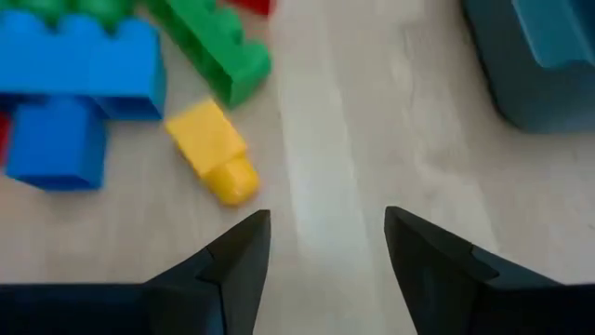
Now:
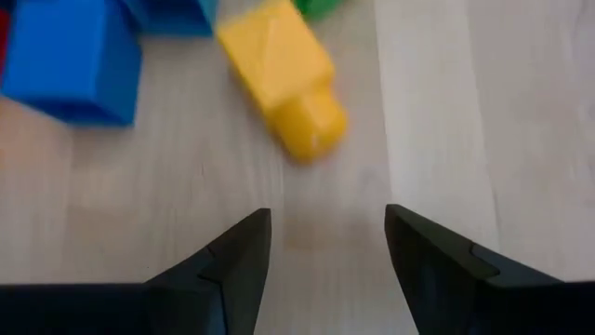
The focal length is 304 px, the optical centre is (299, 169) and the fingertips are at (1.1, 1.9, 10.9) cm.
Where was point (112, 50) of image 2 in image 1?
[88, 138]
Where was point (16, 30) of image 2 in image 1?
[16, 128]
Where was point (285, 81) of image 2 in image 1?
[214, 156]
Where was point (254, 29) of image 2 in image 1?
[191, 122]
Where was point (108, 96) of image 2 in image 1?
[85, 170]
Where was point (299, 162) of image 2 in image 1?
[229, 210]
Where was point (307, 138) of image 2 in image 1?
[232, 194]
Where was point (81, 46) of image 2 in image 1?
[66, 137]
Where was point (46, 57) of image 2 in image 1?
[40, 146]
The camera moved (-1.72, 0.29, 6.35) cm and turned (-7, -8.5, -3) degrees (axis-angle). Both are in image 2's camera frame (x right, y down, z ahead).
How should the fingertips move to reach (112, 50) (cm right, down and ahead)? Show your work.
In image 1: (88, 138)
Lens distortion: small
Corrected for the turn = (88, 138) rotated by (7, 8.5, 3) degrees = (148, 95)
Parallax in y = 95 - 50 = 45 px
Pixels from centre = 95 - 169 = -74 px
Depth = (focal length · move down - pixels from centre · move ahead) / parallax = (304 · 0.29 - (-74) · 6.35) / 45 = (88.16 - (-469.9)) / 45 = 558.06 / 45 = 12.4 cm
Right of the camera ≈ -7.8 cm
Down from the camera ≈ -4.9 cm
From the fingertips = (right, down, depth) - fingertips = (-7.8, -4.9, 12.4) - (1.1, 1.9, 10.9) = (-8.9, -6.8, 1.5) cm
Is that point where the fingertips would close? no
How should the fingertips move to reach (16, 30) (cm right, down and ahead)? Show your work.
In image 1: (16, 128)
Lens distortion: small
Corrected for the turn = (16, 128) rotated by (7, 8.5, 3) degrees = (88, 84)
Parallax in x = 88 - 16 = 72 px
Pixels from centre = 88 - 299 = -211 px
Depth = (focal length · move right - pixels from centre · move ahead) / parallax = (304 · (-1.72) - (-211) · 6.35) / 72 = (-522.88 - (-1339.85)) / 72 = 816.97 / 72 = 11.3 cm
Right of the camera ≈ -10.7 cm
Down from the camera ≈ -5.2 cm
From the fingertips = (right, down, depth) - fingertips = (-10.7, -5.2, 11.3) - (1.1, 1.9, 10.9) = (-11.8, -7.1, 0.4) cm
Is that point where the fingertips would close? no
